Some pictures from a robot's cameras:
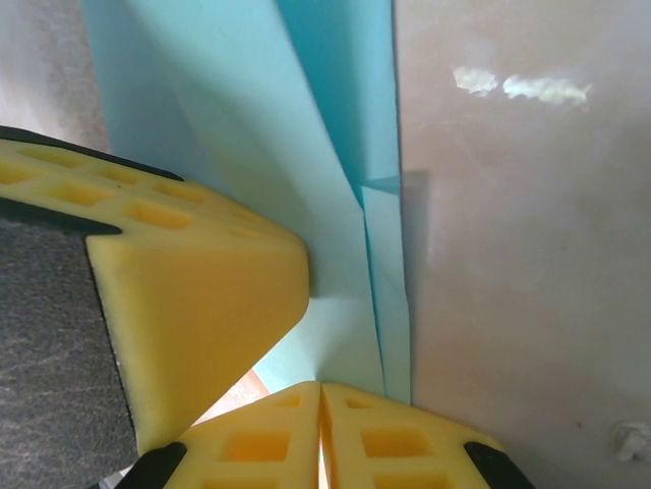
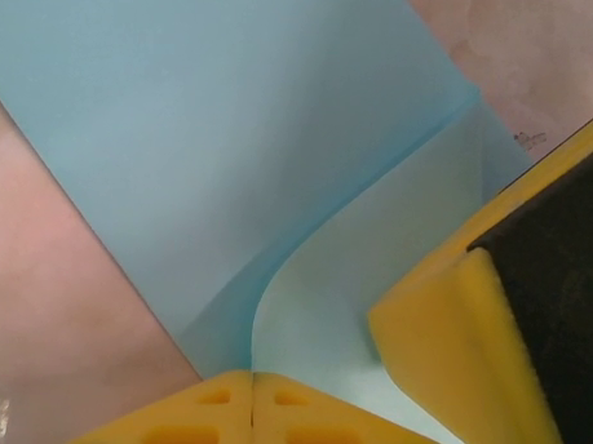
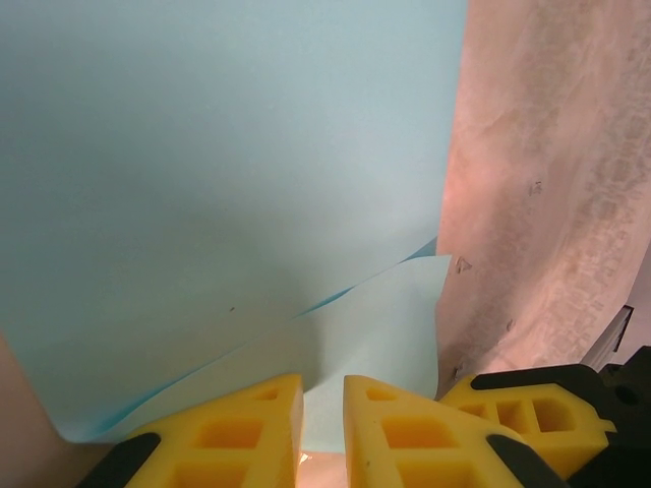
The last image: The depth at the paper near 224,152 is 6.2cm.
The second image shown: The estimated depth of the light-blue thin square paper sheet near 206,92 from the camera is 10.5cm.
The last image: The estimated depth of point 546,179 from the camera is 16.4cm.
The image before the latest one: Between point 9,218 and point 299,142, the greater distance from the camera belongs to point 299,142.
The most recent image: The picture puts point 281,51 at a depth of 6.3cm.
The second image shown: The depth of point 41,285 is 8.6cm.
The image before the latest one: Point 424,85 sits 12.7cm from the camera.
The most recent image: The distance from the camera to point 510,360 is 21.5cm.
